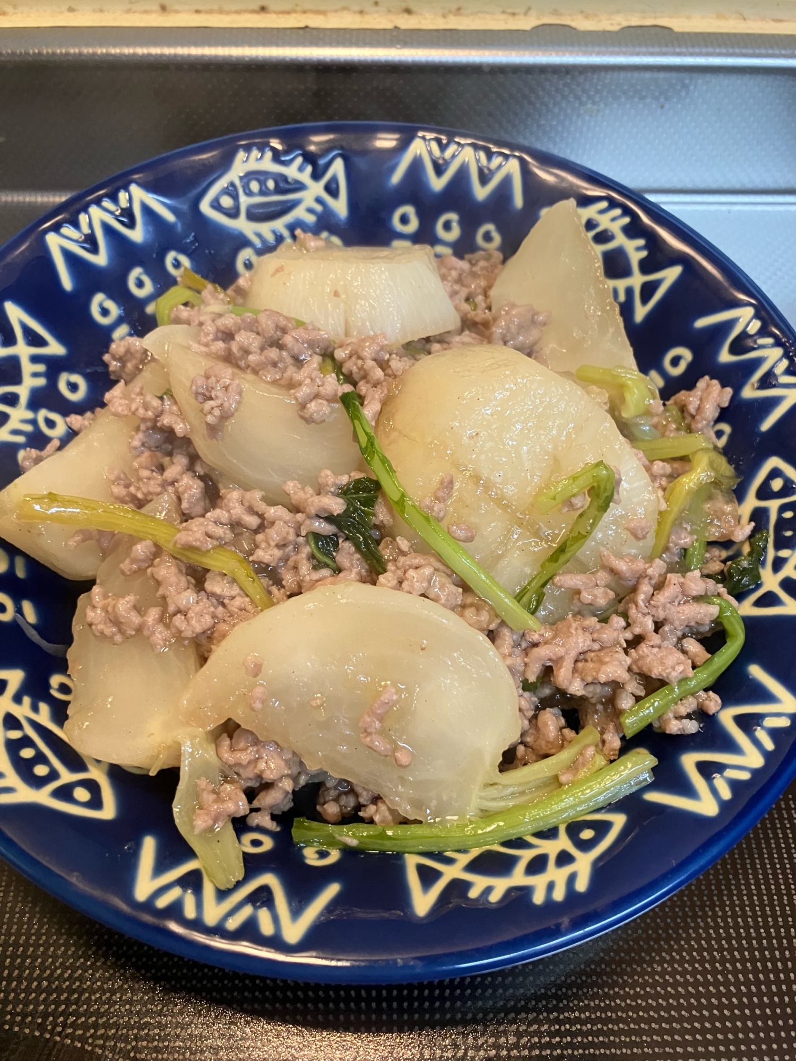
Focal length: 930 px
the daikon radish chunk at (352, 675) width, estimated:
38 mm
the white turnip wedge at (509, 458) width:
48 mm
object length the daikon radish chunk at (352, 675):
61 mm
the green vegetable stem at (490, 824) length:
72 mm
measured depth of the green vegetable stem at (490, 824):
182 mm
